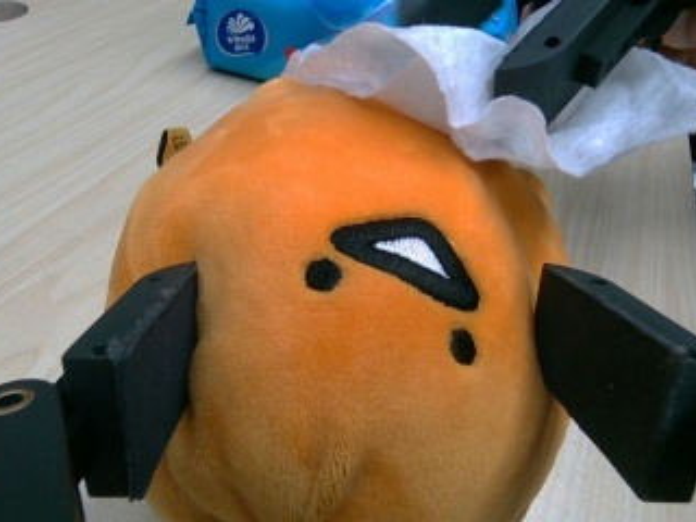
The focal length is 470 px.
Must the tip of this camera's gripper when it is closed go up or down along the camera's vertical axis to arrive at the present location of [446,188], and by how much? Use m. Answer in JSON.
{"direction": "up", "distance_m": 0.022}

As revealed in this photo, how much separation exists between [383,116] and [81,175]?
198mm

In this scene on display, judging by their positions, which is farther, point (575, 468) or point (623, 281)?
point (623, 281)

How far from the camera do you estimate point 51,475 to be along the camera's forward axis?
0.046 meters

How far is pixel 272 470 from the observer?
74 mm

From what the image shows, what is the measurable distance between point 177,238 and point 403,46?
2.65 inches

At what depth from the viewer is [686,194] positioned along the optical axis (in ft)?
0.934

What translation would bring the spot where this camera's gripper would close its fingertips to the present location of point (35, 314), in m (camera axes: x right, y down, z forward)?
(-0.126, 0.013, 0.064)

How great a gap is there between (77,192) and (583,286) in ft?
0.756

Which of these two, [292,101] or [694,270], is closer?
[292,101]

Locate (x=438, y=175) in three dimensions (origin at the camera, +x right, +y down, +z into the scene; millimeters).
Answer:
(18, -17, 95)

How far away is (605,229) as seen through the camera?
25.4cm

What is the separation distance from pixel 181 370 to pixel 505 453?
5.6 cm

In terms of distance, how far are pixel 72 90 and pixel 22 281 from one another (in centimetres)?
16.4

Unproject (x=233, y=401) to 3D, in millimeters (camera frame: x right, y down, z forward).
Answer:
(-19, 23, 76)

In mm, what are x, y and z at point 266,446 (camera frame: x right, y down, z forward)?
(-13, 30, 74)

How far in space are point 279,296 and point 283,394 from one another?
1.6cm

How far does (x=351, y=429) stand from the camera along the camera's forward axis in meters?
0.074

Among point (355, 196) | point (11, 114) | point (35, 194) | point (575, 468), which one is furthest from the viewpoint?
point (11, 114)

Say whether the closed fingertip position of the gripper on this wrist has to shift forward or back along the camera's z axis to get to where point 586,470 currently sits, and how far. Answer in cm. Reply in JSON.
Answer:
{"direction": "forward", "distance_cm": 4.8}

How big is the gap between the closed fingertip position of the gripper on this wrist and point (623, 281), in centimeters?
16.9

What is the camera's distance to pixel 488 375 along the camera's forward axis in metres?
0.082

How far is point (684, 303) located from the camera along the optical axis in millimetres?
223

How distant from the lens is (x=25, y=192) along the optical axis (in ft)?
0.732

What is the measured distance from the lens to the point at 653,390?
0.217 feet

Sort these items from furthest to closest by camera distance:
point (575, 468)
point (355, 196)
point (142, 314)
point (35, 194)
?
point (35, 194) > point (575, 468) > point (355, 196) > point (142, 314)

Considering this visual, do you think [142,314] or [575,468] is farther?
[575,468]
